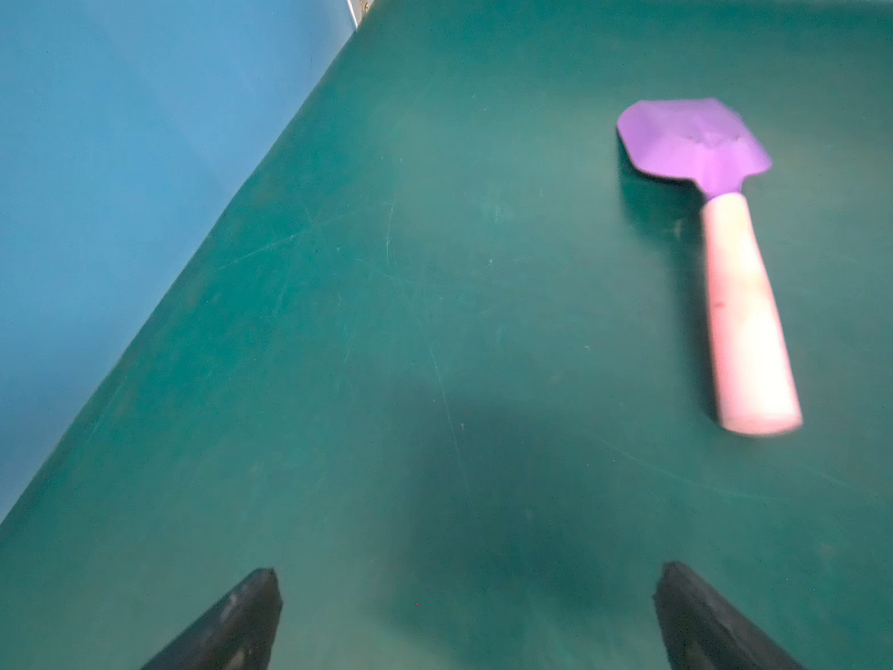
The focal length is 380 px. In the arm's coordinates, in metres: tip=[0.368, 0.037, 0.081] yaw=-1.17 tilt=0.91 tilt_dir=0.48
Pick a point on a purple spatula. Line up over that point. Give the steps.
Purple spatula: pixel (687, 139)
Where the gripper would land: (479, 567)
Error right in the picture ≈ 0.121 m
Error up in the picture ≈ 0.196 m
Picture right, in the arm's axes = (cos(yaw), sin(yaw)) = (cos(-1.17), sin(-1.17)) = (0.390, -0.921)
Picture up, in the arm's axes = (-sin(yaw), cos(yaw)) = (0.921, 0.390)
Move = error right * picture right + error up * picture up = 0.121 * (0.390, -0.921) + 0.196 * (0.921, 0.390) = (0.228, -0.035) m
Target = tip + move = (0.368, 0.037) + (0.228, -0.035) = (0.596, 0.002) m
Length of the move = sqrt(0.228^2 + (-0.035)^2) = 0.231 m
Lined up before the move (within 0.02 m)? 0.231 >= 0.02, so no
